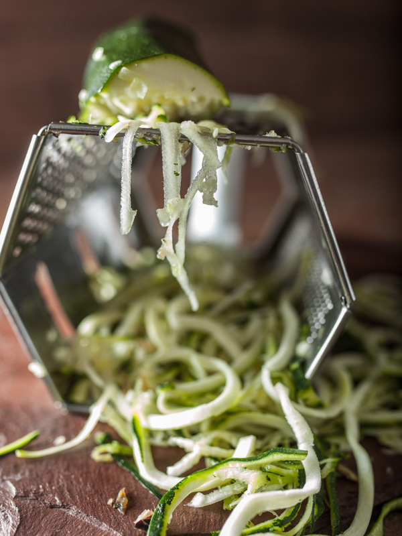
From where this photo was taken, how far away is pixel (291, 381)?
0.228 metres
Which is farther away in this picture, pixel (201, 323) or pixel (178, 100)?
pixel (201, 323)
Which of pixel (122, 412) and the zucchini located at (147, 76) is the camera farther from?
pixel (122, 412)
